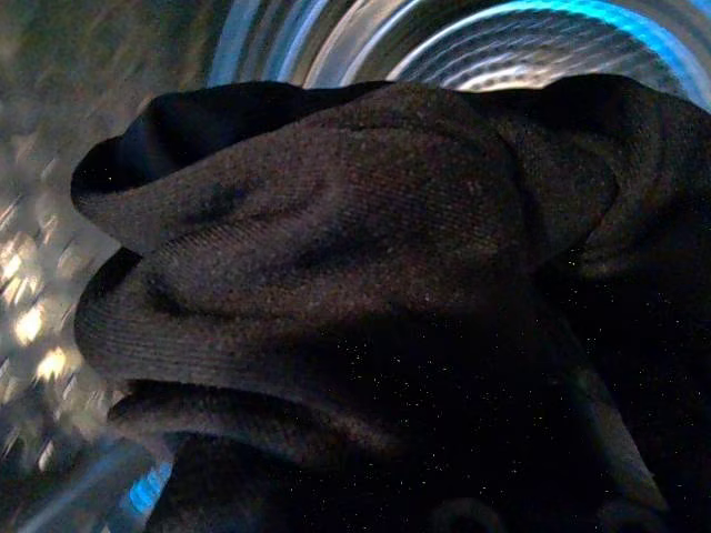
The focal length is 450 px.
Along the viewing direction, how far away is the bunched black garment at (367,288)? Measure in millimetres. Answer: about 56 millimetres
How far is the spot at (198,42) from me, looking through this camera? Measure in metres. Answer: about 0.381 metres
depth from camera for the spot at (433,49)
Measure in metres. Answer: about 0.426 metres
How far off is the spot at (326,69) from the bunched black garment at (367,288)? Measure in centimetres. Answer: about 42.8 centimetres
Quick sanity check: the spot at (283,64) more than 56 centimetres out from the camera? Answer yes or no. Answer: no
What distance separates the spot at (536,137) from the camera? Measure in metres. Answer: about 0.065 metres
